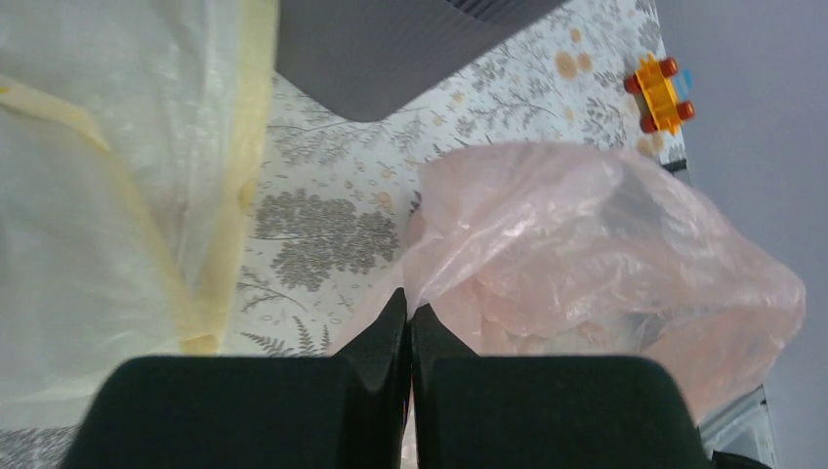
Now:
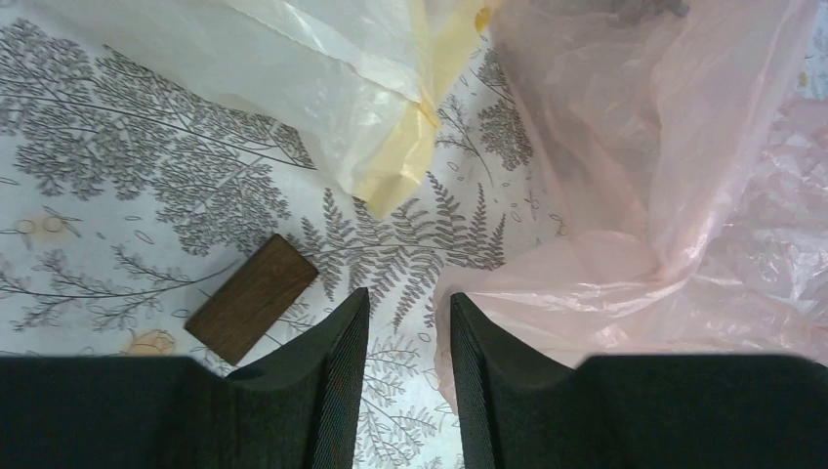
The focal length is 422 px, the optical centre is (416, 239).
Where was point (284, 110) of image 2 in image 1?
hidden
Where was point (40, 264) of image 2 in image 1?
out of view
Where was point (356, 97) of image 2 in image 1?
hidden
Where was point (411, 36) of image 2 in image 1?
[161, 307]
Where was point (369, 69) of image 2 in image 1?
hidden
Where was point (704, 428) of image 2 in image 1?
on the gripper
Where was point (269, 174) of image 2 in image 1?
hidden
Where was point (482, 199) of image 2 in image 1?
[302, 326]
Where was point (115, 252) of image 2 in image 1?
out of view
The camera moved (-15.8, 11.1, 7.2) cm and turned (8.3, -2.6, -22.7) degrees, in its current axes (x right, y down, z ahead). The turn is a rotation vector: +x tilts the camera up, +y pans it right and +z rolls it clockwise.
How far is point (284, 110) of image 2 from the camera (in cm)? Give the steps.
Same point in image 1: hidden, so can't triangulate
Depth ≈ 17.0 cm
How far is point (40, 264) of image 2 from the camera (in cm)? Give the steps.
Same point in image 1: out of view, so can't triangulate
Depth ≈ 17.4 cm
